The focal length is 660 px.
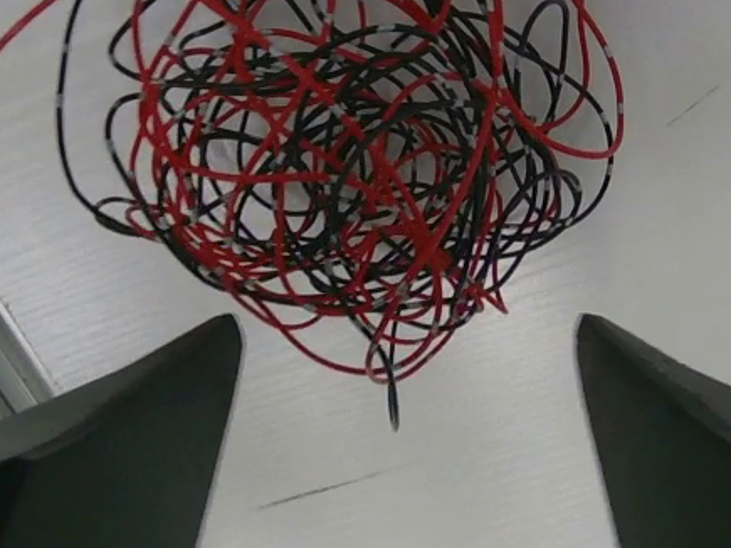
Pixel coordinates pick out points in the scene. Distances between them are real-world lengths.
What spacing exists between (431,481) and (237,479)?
0.074 m

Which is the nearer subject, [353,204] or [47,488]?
[47,488]

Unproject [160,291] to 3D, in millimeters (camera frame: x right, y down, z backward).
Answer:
(-70, 6, -225)

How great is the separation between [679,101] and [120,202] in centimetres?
17.6

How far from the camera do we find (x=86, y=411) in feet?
0.297

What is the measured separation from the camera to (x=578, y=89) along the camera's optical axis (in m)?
0.180

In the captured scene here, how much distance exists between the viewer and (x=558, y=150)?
175 millimetres

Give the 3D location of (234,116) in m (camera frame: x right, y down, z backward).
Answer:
(-0.038, -0.045, -0.187)

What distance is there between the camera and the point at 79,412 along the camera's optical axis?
90 millimetres

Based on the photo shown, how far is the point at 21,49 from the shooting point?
7.78 inches

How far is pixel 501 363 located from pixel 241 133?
0.373 feet

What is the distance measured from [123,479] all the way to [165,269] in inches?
5.34

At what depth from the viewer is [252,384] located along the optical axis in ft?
0.772

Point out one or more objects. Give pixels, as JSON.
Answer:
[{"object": "cables", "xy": [358, 126]}]

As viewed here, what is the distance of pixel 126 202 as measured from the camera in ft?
0.697

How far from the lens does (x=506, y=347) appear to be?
219 millimetres

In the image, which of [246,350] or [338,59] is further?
[246,350]

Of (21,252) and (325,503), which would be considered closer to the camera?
(21,252)
